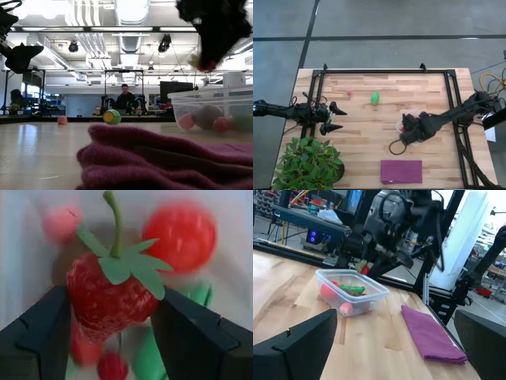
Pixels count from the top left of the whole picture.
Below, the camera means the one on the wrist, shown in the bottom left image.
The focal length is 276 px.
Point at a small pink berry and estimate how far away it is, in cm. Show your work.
Pixel: (61, 223)
Endpoints: (61, 207), (61, 243)
Size in pixels = 243 - 207 = 36 px
Actual size ≈ 2.9 cm
Distance = focal length * actual size / size in pixels = 276 * 2.9 / 36 = 22.2 cm
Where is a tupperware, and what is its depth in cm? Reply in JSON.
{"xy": [16, 240], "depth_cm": 21.7}
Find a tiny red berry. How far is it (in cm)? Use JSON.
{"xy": [112, 368], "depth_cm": 21.5}
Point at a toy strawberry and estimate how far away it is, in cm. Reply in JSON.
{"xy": [108, 292], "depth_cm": 8.8}
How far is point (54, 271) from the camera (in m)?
0.220
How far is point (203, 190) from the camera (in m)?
0.239
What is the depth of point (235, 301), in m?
0.239
